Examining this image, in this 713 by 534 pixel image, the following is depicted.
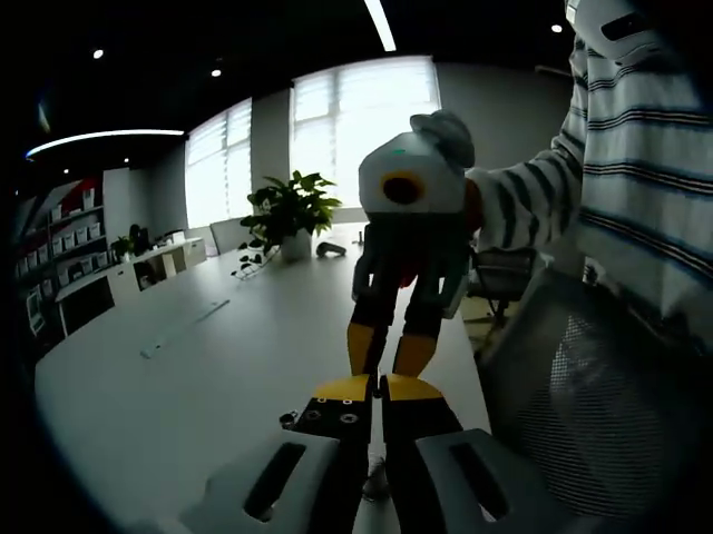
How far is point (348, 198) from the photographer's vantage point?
2503mm

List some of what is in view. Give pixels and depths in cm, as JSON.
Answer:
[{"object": "potted plant", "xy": [292, 213], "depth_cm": 85.2}]

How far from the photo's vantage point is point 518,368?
0.731ft

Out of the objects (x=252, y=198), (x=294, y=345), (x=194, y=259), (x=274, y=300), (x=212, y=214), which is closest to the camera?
(x=294, y=345)

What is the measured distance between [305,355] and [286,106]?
3.04 metres

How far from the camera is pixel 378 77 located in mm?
1987

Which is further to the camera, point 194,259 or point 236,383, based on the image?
point 194,259

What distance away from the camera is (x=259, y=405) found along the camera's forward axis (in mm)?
236

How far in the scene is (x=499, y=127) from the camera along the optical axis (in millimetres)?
1859

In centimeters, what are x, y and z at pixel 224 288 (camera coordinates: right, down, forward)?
(-46.6, 5.1, 64.2)

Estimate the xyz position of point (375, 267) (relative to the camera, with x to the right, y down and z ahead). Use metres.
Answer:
(0.003, -0.004, 0.177)

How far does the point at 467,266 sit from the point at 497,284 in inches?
54.32

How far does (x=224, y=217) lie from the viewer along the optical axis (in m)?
2.99

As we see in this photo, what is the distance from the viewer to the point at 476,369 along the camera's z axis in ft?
0.93

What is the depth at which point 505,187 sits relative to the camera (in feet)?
0.65

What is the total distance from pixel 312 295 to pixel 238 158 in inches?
125.23

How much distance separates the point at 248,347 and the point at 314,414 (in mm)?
349

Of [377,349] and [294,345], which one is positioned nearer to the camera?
[377,349]
